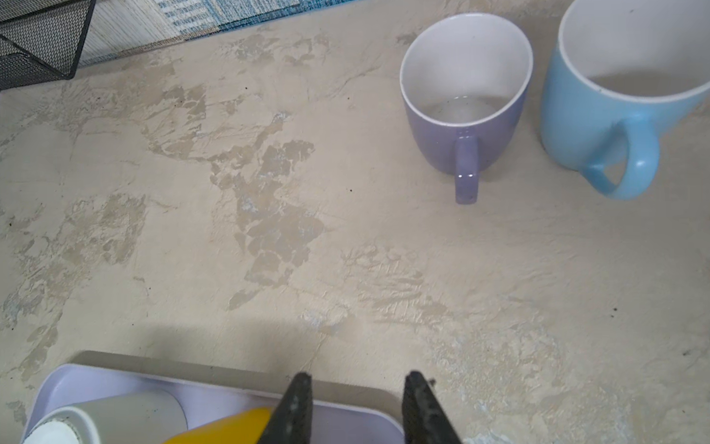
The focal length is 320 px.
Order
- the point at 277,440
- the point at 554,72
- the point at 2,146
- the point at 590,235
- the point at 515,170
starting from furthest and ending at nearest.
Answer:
the point at 2,146
the point at 515,170
the point at 590,235
the point at 554,72
the point at 277,440

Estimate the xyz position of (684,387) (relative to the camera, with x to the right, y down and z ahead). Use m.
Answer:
(0.206, 0.096, 0.205)

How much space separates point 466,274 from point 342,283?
0.342 ft

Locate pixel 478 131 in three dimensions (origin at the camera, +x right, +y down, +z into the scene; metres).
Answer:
(0.080, -0.055, 0.209)

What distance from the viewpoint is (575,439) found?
8.43 inches

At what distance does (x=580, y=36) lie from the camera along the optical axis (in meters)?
0.20

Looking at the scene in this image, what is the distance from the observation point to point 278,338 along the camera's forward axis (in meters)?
0.29

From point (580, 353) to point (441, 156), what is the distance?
0.525 ft

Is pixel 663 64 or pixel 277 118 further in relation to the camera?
pixel 277 118

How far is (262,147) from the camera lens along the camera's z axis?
1.185 feet

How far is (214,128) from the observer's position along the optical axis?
0.39 meters

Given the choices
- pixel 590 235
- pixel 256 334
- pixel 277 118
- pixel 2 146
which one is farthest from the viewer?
pixel 2 146

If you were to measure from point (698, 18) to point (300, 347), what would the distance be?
33.3cm

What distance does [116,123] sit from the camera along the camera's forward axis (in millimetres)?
451

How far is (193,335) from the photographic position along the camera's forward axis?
31.8 centimetres

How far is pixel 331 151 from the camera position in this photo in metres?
0.33

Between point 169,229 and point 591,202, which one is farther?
point 169,229

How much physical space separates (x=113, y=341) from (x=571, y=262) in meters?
0.43

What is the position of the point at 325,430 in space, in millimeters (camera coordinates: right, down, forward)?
(-23, 149, 257)

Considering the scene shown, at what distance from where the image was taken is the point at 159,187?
390 millimetres

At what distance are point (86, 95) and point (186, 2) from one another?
0.703ft

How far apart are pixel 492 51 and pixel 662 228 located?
17.1 cm

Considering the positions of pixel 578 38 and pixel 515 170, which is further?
pixel 515 170
